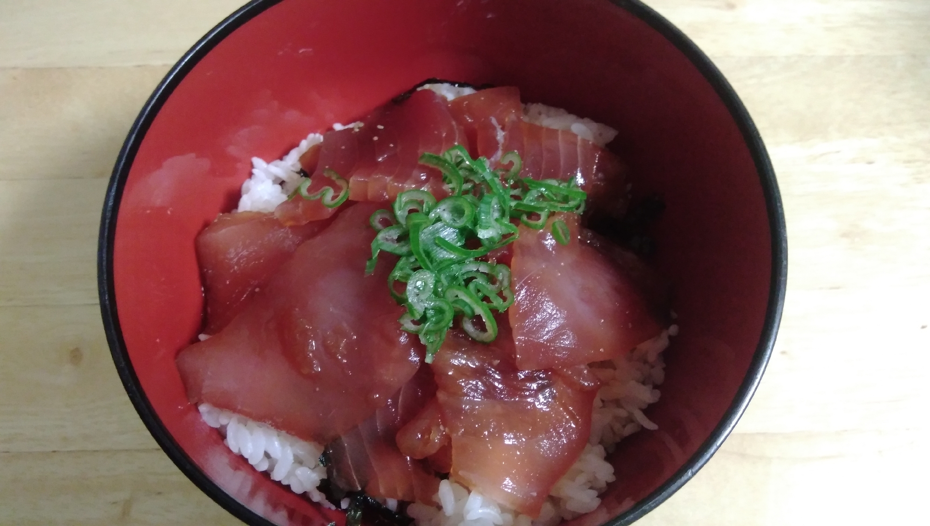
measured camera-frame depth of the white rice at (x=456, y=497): 0.16 m
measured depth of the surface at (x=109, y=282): 0.14 m
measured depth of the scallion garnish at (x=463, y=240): 0.16 m
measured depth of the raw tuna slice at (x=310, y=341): 0.16 m
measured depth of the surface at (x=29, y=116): 0.21 m
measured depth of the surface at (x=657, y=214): 0.19 m
